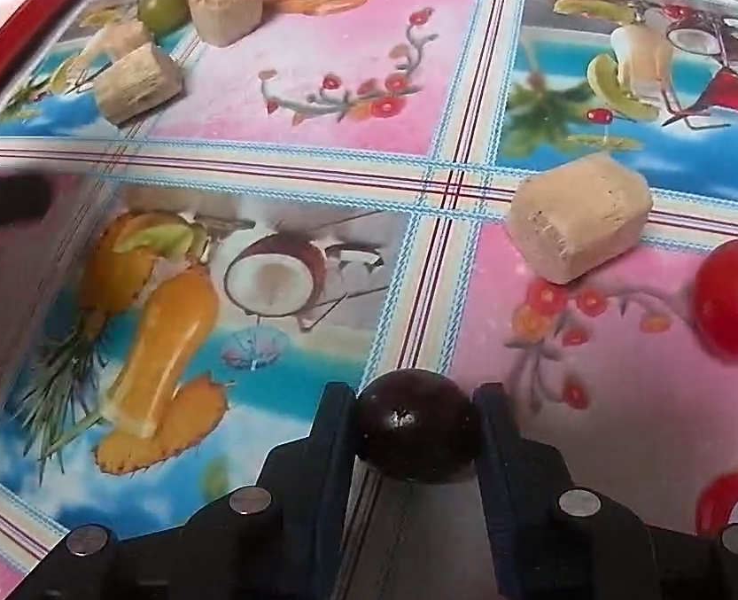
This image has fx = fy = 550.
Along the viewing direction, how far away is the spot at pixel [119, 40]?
8.8 inches
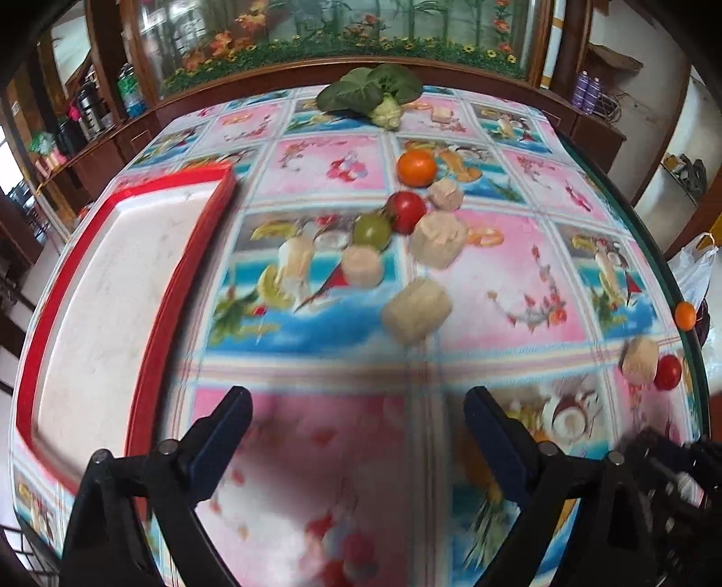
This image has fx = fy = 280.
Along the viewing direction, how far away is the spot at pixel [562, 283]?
6.9 inches
